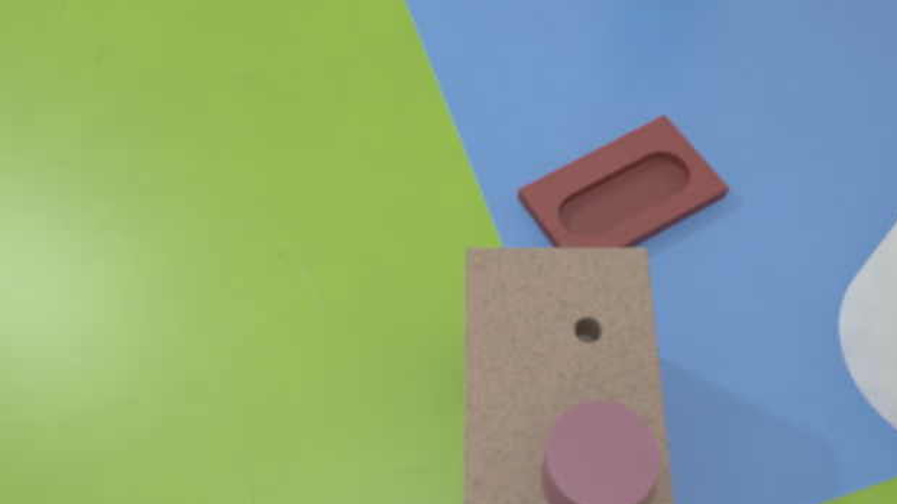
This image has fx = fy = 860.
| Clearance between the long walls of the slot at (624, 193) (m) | 0.023 |
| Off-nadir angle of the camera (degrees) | 29 |
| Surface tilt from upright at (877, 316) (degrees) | 1 |
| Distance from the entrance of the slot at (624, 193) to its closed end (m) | 0.006 |
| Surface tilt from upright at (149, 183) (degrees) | 90 |
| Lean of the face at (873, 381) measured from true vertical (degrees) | 2 |
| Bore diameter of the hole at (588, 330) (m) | 0.009 |
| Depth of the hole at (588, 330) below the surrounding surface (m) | 0.013 |
